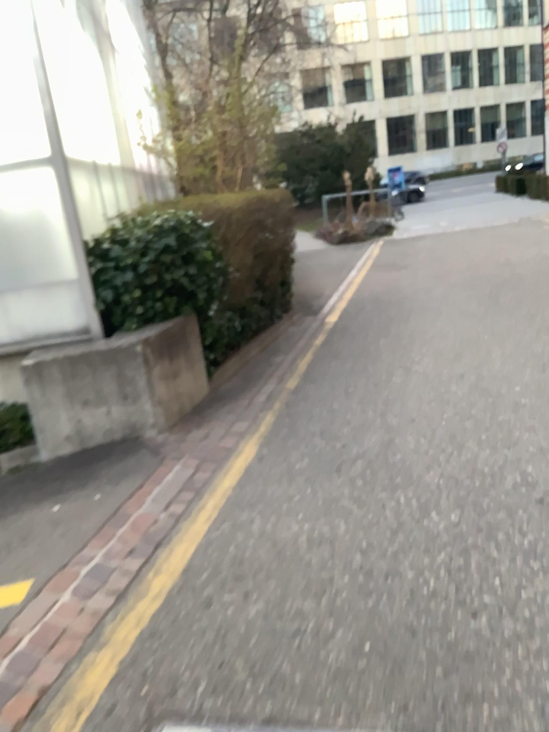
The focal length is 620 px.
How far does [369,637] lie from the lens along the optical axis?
78.1 inches

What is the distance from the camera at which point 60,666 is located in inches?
80.7

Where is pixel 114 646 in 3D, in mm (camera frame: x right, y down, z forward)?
(-543, 986, 2111)

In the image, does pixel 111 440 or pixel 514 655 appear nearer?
pixel 514 655

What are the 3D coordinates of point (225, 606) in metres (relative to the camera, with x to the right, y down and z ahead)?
(-0.17, 0.91, 2.25)

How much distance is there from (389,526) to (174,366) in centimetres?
220

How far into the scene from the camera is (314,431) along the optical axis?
3850mm

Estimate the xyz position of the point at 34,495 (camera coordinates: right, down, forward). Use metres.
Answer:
(-1.34, 0.77, 3.45)

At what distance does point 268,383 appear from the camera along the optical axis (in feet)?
16.2

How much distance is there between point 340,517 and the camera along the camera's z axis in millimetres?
2770

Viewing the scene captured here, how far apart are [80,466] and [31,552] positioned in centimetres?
100

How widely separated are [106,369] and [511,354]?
2943 mm

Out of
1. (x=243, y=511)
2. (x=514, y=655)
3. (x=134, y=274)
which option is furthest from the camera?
(x=134, y=274)

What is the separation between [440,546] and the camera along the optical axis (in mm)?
2436

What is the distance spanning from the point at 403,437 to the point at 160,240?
6.94 feet

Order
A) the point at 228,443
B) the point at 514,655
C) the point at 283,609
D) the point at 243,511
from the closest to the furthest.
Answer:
the point at 514,655, the point at 283,609, the point at 243,511, the point at 228,443

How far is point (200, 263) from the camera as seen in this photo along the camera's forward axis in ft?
15.3

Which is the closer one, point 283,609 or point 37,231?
point 283,609

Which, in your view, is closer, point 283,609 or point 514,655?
point 514,655

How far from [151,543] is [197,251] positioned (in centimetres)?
245

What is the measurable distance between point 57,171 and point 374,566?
296 centimetres

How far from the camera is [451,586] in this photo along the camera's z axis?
7.17 feet

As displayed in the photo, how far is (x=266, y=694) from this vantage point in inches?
70.8
